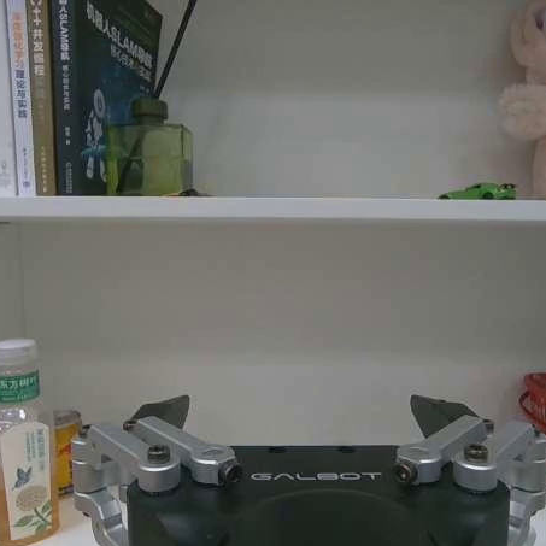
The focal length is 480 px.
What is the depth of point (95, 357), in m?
0.688
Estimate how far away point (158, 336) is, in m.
0.686
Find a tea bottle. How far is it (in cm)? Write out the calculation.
Position in the image: (19, 447)
Opposite edges: (14, 338), (27, 544)
Size in pixels = √((27 - 14)² + (544 - 338)²) = 206 px
True size ≈ 20.8 cm
Distance from the camera = focal length · true size / size in pixels = 480 · 20.8 / 206 = 48.5 cm
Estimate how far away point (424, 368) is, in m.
0.700
